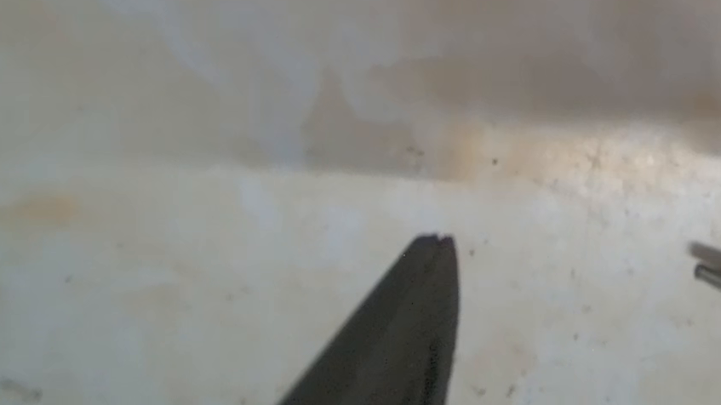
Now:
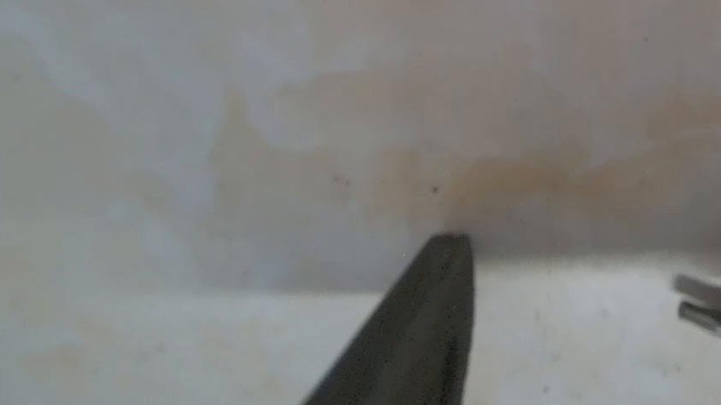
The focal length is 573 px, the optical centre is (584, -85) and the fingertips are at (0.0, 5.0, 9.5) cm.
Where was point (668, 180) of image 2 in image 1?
[692, 160]
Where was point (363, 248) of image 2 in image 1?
[429, 210]
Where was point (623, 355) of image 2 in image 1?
[644, 309]
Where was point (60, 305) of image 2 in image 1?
[159, 247]
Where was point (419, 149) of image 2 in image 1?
[484, 126]
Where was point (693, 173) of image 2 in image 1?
[713, 156]
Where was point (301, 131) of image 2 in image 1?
[385, 106]
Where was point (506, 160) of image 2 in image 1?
[557, 139]
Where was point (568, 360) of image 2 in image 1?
[596, 311]
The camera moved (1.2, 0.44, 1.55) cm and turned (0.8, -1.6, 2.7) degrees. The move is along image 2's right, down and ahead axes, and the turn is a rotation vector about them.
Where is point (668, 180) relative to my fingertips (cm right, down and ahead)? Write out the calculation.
In image 1: (692, 160)
Lens distortion: small
With the camera's turn undone = (692, 160) rotated by (-0.8, 1.6, -2.7) degrees = (721, 165)
Parallax in x = 721 − 668 = 53 px
Pixels from centre = 721 − 584 = 137 px
Depth = (focal length × move right − pixels from centre × move ahead) ÷ parallax = (573 × 1.2 − 137 × 1.55) ÷ 53 = (687.6 − 212.35) ÷ 53 = 475.25 ÷ 53 = 9.0 cm
Right of the camera ≈ 1.3 cm
Down from the camera ≈ 3.9 cm
Offset = (right, down, depth) − fingertips = (1.3, 3.9, 9.0) − (0.0, 5.0, 9.5) = (1.3, -1.1, -0.5) cm
If I closed now, would that point be between the fingertips? maybe
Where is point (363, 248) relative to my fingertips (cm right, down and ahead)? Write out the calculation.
In image 1: (429, 210)
Lens distortion: small
With the camera's turn undone = (429, 210) rotated by (-0.8, 1.6, -2.7) degrees = (459, 225)
Parallax in x = 459 − 363 = 96 px
Pixels from centre = 459 − 584 = -125 px
Depth = (focal length × move right − pixels from centre × move ahead) ÷ parallax = (573 × 1.2 − (-125) × 1.55) ÷ 96 = (687.6 − (-193.75)) ÷ 96 = 881.35 ÷ 96 = 9.2 cm
Right of the camera ≈ -3.6 cm
Down from the camera ≈ 5.0 cm
Offset = (right, down, depth) − fingertips = (-3.6, 5.0, 9.2) − (0.0, 5.0, 9.5) = (-3.6, 0.0, -0.3) cm
If I closed now, would that point be between the fingertips? maybe
